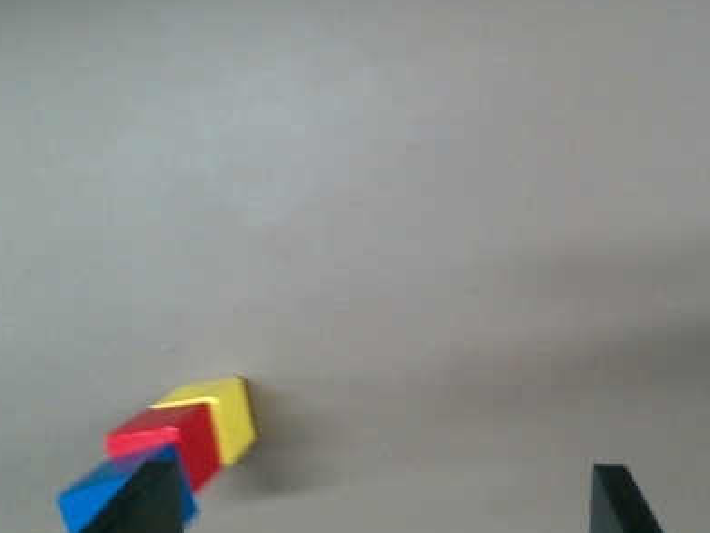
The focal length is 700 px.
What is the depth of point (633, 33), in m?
0.478
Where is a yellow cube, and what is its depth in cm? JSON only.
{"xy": [224, 396], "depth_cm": 49.1}
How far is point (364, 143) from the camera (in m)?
0.501
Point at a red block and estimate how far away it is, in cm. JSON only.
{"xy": [185, 429], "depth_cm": 43.6}
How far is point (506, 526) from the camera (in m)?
0.516
